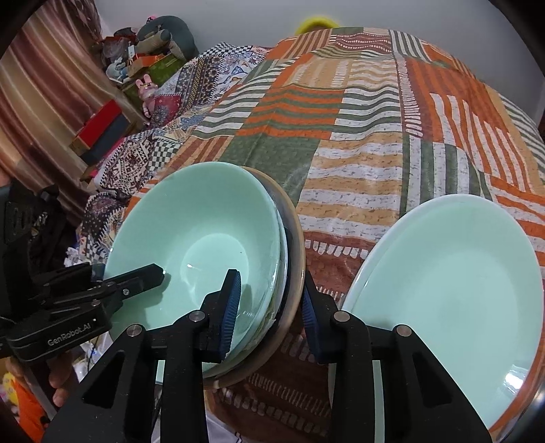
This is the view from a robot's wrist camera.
Find the depth of the tabletop at 375,136.
Answer:
roughly 6.2in
How much farther than the spot at 271,209 is the spot at 158,101 from the camera?
Answer:
roughly 23.0in
Which is at less depth: the spot at 252,276 or the spot at 256,165?
Answer:
the spot at 252,276
Next: the spot at 262,128 or the spot at 169,272, which is closer to the camera?
Answer:
the spot at 169,272
